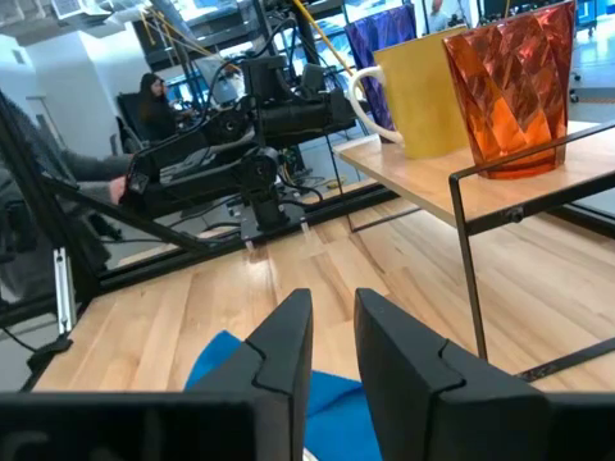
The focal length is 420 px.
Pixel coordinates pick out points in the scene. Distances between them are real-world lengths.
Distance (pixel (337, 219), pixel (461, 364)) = 68 centimetres
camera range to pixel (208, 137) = 71 centimetres
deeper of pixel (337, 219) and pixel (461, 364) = pixel (337, 219)
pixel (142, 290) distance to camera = 68 centimetres
